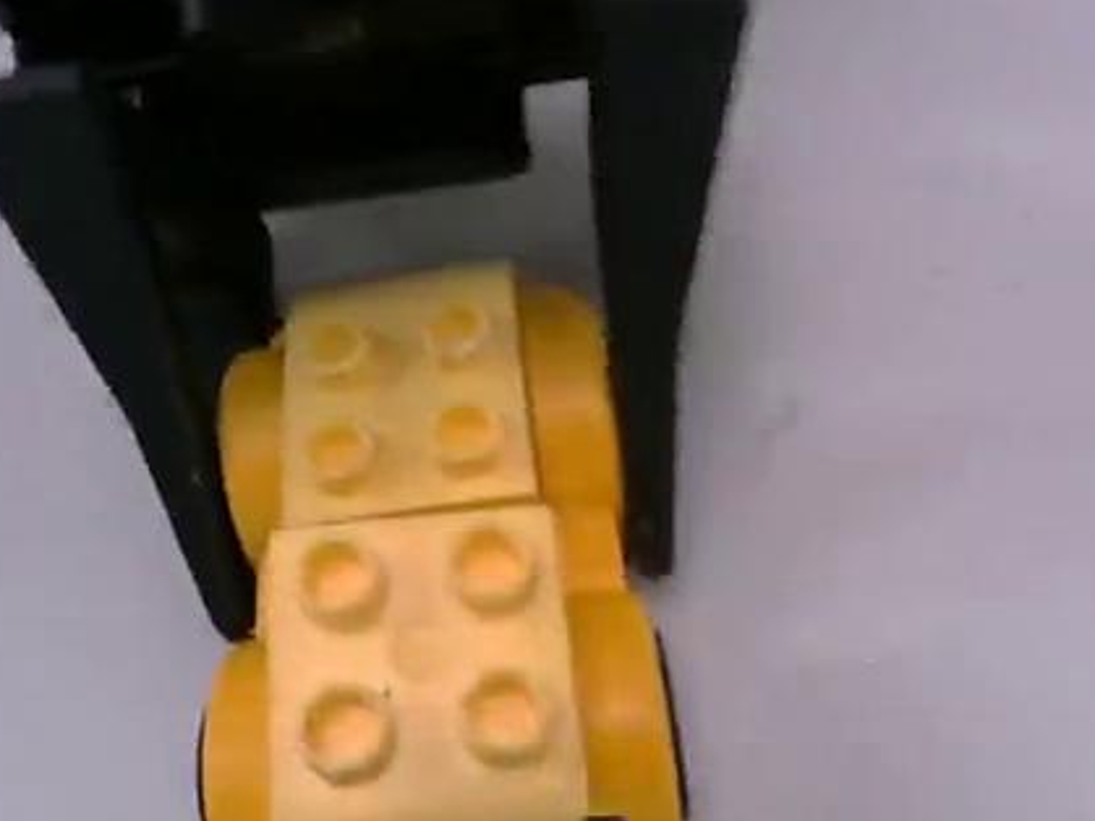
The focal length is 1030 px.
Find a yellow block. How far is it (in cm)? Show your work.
Pixel: (422, 681)
Edge pixels: (272, 762), (578, 729)
Size in the image = sqrt((578 - 272)**2 + (762 - 729)**2) = 308 px
Actual size ~ 3.4 cm
Depth = focal length * actual size / size in the image = 1030 * 3.4 / 308 = 11.4 cm
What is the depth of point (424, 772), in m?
0.111
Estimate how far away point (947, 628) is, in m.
0.152
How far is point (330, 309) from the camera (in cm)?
14.2
